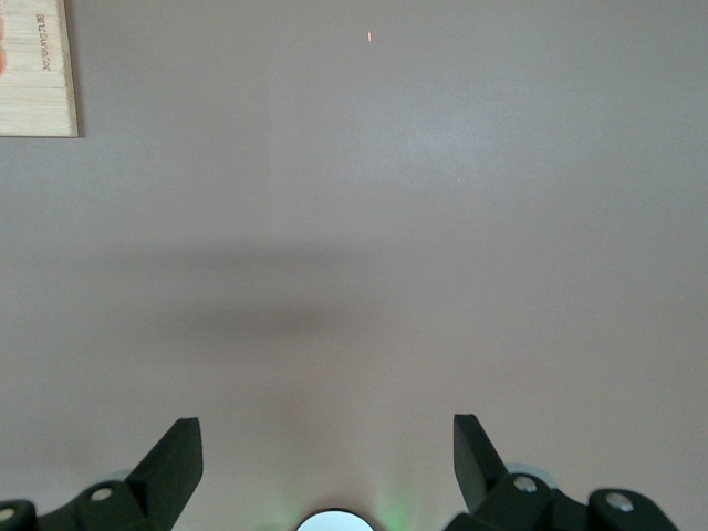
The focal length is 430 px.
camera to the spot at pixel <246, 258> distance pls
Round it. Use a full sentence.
The spot at pixel <246, 258> has a depth from the camera of 25 inches.

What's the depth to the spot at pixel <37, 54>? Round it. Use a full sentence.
The z-distance from the camera to the spot at pixel <37, 54> is 23 inches.

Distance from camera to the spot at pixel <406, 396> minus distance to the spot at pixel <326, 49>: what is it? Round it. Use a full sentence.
Relative to the camera, the spot at pixel <406, 396> is deeper than the spot at pixel <326, 49> by 4 inches.

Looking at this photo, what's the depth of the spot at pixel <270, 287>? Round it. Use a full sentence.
The spot at pixel <270, 287> appears at a camera distance of 25 inches.

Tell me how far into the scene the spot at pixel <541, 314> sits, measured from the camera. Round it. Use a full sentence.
In this image, the depth of the spot at pixel <541, 314> is roughly 25 inches.

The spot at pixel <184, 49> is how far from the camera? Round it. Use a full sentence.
From the lens, the spot at pixel <184, 49> is about 23 inches away.

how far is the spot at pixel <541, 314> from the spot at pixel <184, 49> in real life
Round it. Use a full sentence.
Between the spot at pixel <184, 49> and the spot at pixel <541, 314>, the distance is 25 inches.

